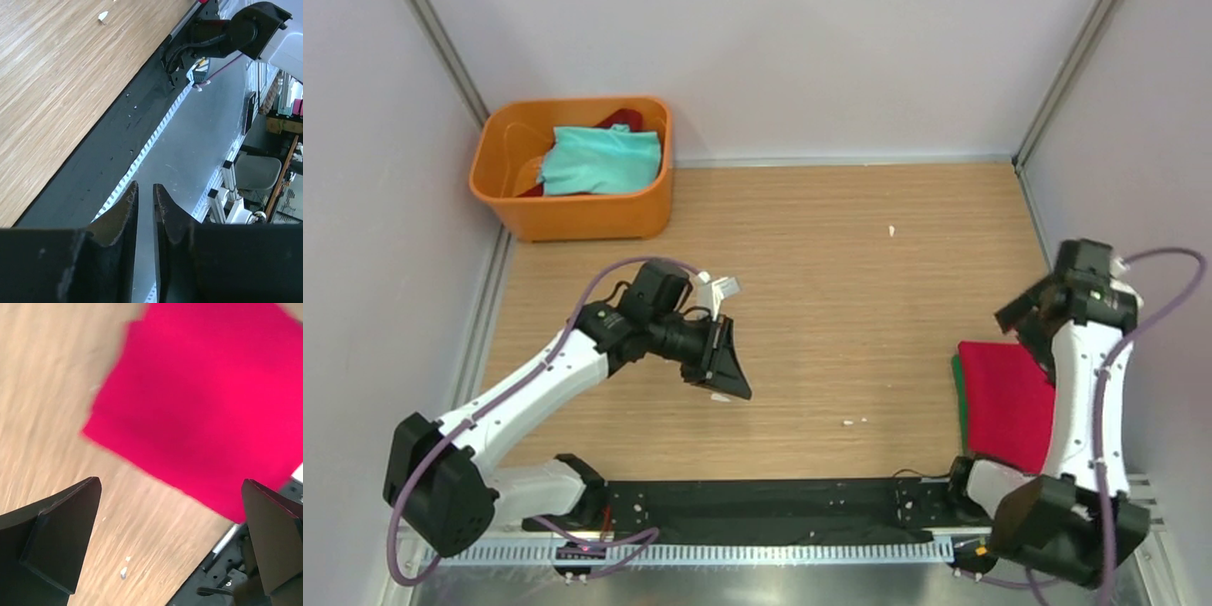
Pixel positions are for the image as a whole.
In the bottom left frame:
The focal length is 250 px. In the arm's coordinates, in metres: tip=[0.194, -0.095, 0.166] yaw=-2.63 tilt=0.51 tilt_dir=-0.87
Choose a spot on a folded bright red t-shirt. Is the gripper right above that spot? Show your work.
Folded bright red t-shirt: pixel (236, 397)
Going straight down, the gripper lands at: (184, 426)
Error right in the picture ≈ 0.054 m
Error up in the picture ≈ 0.033 m
Picture right, in the arm's axes = (cos(yaw), sin(yaw)) = (cos(-2.63), sin(-2.63)) = (-0.872, -0.490)
Picture up, in the arm's axes = (-sin(yaw), cos(yaw)) = (0.490, -0.872)
Move = error right × picture right + error up × picture up = 0.054 × (-0.872, -0.490) + 0.033 × (0.490, -0.872) = (-0.031, -0.055) m
New position = tip + move = (0.194, -0.095) + (-0.031, -0.055) = (0.163, -0.150) m
Length of the move = √((-0.031)² + (-0.055)²) = 0.063 m
Lined up (within 0.02 m)? 0.063 ≥ 0.02, so no
